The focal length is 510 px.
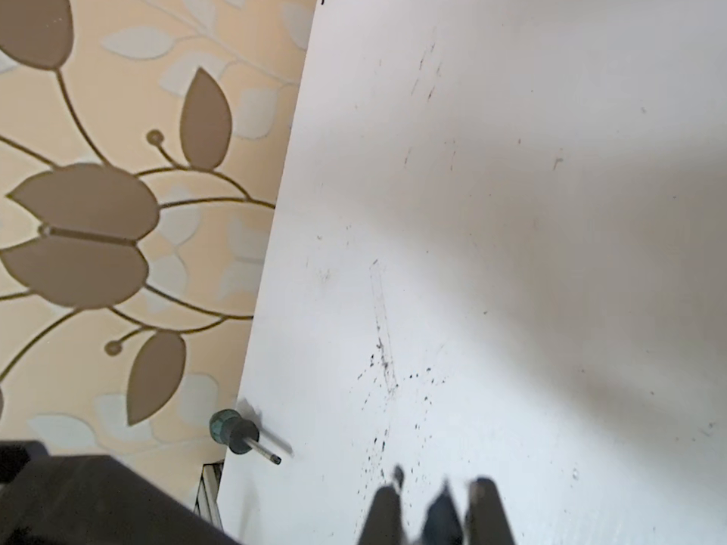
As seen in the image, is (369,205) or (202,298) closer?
(369,205)

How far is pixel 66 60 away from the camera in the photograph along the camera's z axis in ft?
1.860

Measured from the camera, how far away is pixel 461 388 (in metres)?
0.244

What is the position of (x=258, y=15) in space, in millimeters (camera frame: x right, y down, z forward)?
(-127, -300, 627)

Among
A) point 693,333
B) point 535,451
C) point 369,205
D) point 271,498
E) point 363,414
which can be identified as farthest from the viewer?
point 271,498

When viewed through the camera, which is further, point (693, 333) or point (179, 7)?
point (179, 7)

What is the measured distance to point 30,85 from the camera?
22.10 inches

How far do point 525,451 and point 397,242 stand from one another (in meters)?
0.153

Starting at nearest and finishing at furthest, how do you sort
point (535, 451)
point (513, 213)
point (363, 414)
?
point (535, 451)
point (513, 213)
point (363, 414)

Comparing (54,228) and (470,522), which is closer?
(470,522)

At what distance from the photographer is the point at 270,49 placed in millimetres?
640

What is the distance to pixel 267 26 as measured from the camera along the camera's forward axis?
0.633 meters

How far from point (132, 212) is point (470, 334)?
50.1cm

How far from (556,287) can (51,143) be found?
1.881 ft

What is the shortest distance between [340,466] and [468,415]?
0.482ft

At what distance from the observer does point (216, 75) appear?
24.53 inches

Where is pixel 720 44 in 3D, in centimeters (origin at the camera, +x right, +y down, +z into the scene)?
(11.3, -6.8, 14.2)

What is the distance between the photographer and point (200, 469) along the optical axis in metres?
0.718

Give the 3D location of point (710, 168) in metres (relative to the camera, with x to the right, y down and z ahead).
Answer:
(0.107, -0.030, 0.142)

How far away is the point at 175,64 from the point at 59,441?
423 millimetres

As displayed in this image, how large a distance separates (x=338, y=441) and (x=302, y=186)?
0.252 metres

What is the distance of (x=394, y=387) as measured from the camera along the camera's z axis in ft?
0.992

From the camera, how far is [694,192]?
0.146 meters
